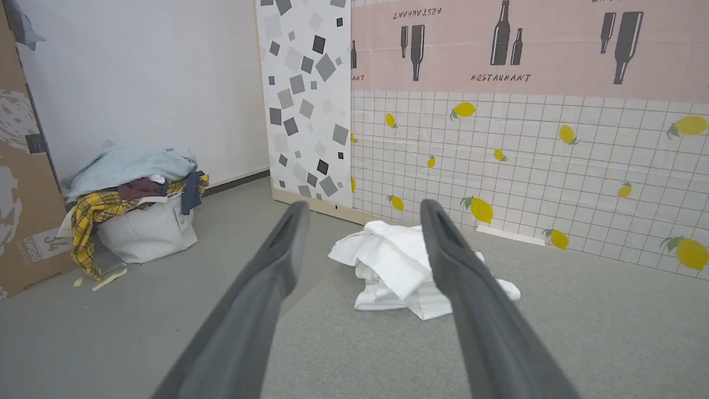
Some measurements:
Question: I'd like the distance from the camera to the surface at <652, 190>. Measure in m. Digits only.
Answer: 0.781

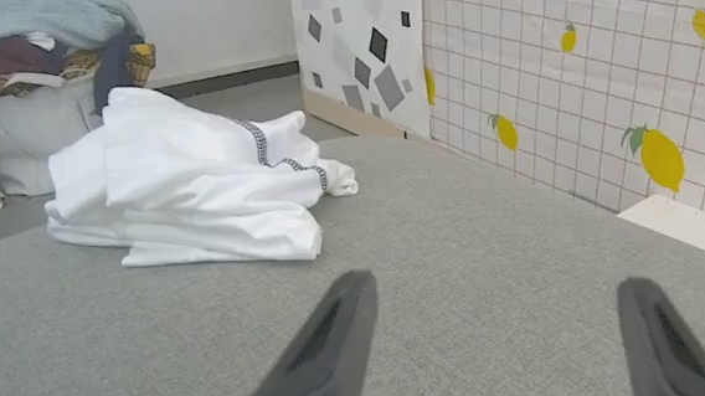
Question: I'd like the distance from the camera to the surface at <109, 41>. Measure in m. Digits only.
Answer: 1.455

